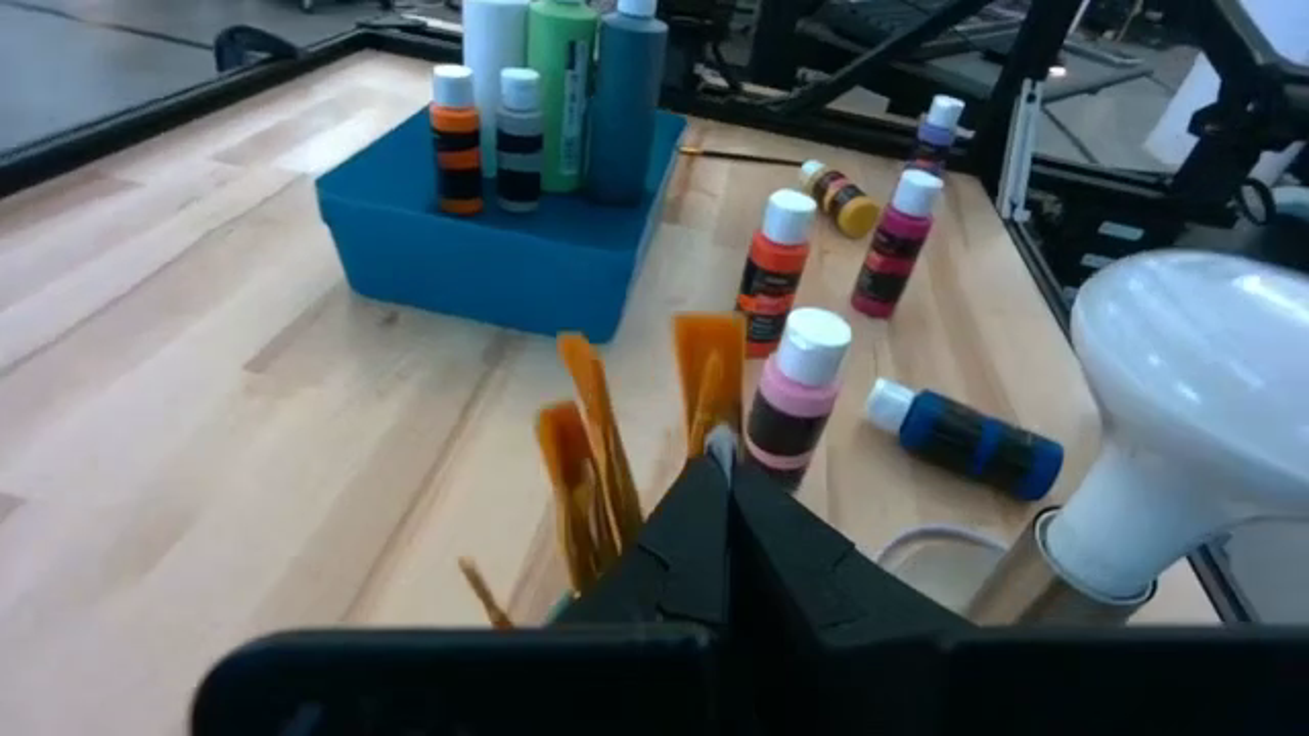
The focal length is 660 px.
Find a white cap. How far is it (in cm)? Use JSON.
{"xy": [815, 336], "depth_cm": 26.2}
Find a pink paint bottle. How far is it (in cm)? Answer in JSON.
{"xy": [907, 217], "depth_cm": 42.8}
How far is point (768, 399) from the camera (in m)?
0.281
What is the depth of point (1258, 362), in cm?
15.6
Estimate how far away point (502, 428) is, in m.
0.335
